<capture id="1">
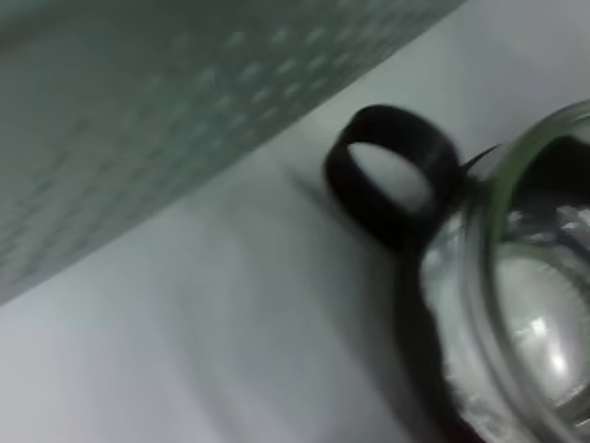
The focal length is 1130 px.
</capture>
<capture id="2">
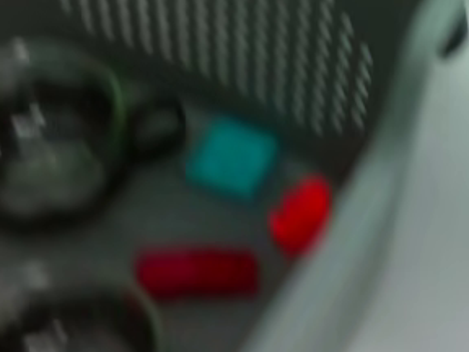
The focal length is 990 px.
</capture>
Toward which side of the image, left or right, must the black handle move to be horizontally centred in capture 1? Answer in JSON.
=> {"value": "left"}
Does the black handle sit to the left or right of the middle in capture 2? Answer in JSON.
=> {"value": "left"}
